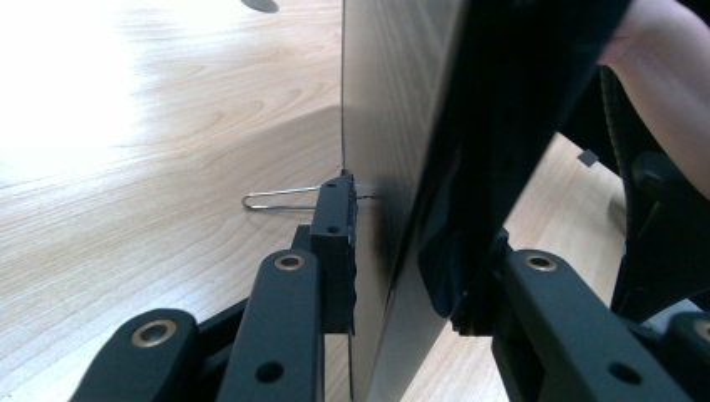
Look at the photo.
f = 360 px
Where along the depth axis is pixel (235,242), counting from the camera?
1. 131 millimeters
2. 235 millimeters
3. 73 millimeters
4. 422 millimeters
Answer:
2
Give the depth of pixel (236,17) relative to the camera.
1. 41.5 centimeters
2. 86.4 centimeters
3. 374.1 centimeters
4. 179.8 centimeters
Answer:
1
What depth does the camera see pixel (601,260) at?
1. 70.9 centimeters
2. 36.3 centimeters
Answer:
2
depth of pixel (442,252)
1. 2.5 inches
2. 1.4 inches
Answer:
1
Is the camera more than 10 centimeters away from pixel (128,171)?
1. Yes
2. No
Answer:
1
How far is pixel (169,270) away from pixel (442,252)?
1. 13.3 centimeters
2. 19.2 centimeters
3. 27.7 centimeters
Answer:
2
